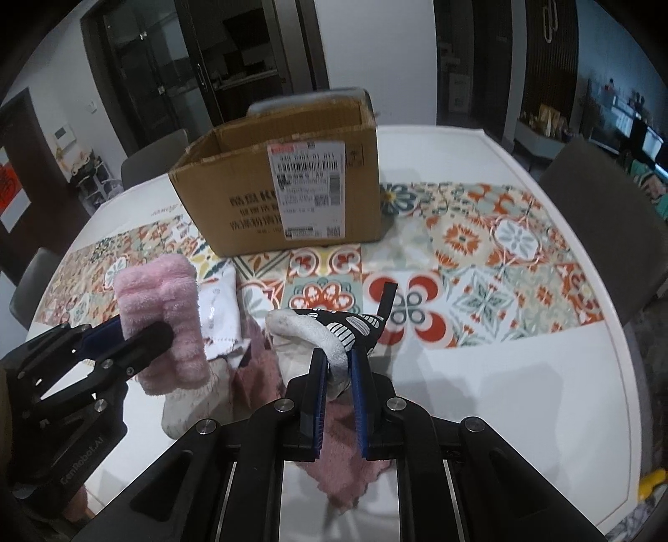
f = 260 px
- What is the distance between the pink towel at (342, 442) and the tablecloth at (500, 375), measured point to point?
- About 16.1 centimetres
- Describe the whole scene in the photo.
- Two black robot grippers are working over a white table in an indoor room, handling soft cloth items. A colourful tile-patterned covering runs across the table, and a cardboard box with a white label stands on it. Dark chairs surround the table, with doorways and other furniture behind.
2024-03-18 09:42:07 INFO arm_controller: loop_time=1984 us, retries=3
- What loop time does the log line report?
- 1984 us
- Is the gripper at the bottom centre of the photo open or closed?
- Closed, on a cloth item
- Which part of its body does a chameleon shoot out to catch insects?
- A chameleon shoots out its long, sticky tongue to catch insects.
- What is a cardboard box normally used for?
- It is normally used for packing, storing or shipping goods.
